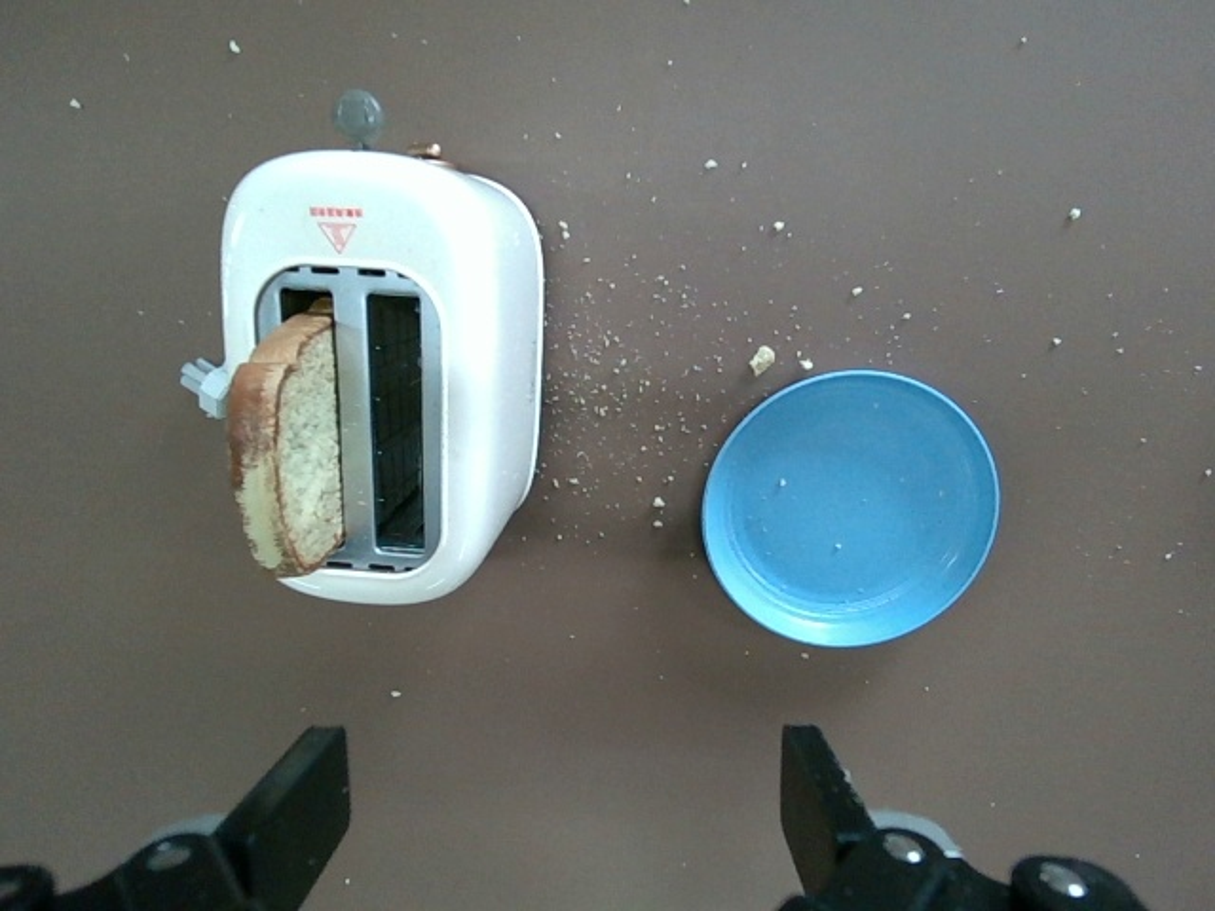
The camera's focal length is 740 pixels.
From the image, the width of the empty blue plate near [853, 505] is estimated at 198 millimetres.
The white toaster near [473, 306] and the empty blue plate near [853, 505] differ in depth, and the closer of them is the white toaster.
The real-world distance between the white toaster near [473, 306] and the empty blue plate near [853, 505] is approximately 307 millimetres.
